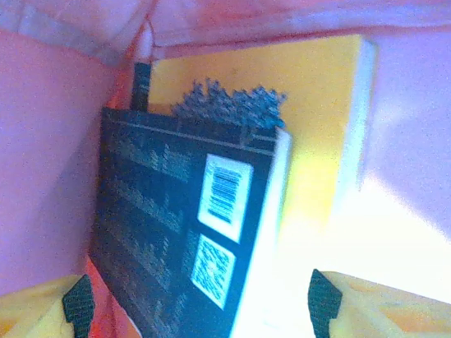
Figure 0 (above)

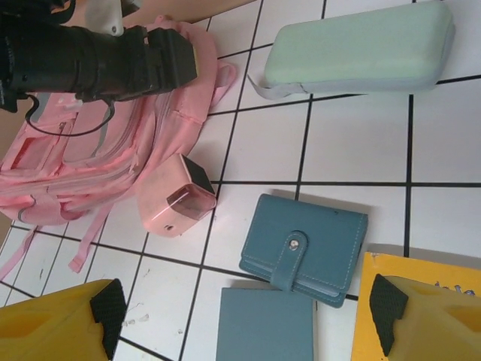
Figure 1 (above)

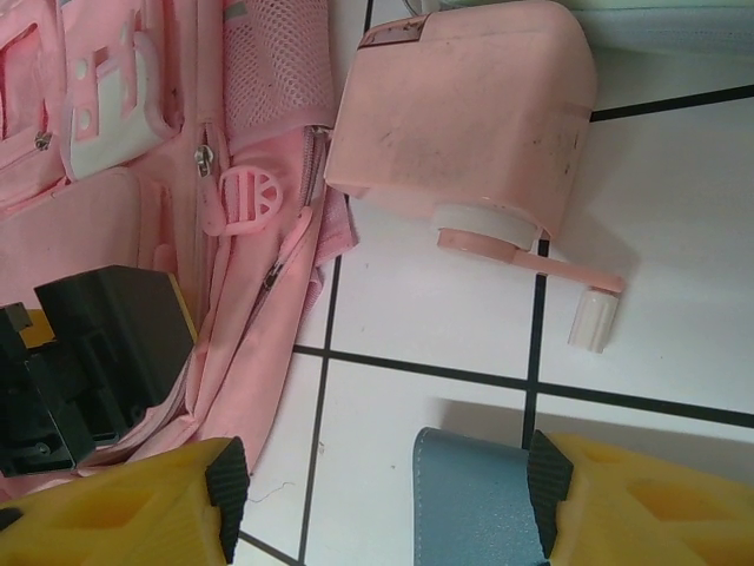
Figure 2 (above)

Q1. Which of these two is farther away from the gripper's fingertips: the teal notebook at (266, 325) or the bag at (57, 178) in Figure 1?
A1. bag

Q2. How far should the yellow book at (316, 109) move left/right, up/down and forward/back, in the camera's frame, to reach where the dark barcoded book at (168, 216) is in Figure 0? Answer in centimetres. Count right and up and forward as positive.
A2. -5.8, -4.7, 6.1

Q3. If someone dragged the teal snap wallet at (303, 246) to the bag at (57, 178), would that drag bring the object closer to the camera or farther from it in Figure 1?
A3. farther

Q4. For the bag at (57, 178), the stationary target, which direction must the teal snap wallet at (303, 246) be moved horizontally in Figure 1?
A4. left

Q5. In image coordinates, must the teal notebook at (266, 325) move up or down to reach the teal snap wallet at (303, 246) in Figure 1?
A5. up

